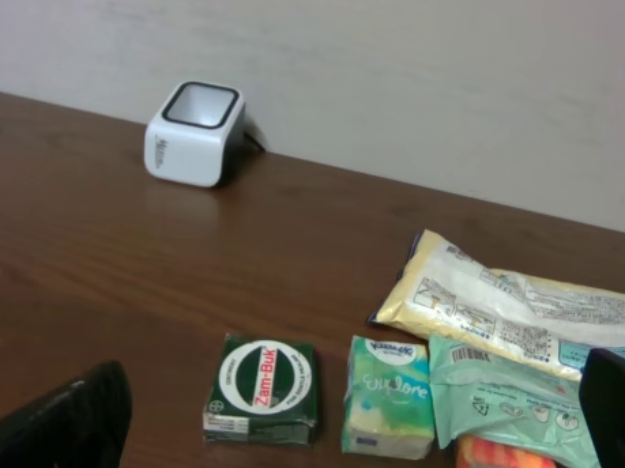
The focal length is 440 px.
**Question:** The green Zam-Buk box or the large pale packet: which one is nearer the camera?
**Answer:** green Zam-Buk box

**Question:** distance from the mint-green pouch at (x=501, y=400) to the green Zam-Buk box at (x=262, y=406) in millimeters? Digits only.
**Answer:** 133

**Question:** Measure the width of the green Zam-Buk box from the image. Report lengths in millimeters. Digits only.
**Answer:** 59

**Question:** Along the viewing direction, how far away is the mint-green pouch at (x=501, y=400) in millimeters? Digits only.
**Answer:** 243

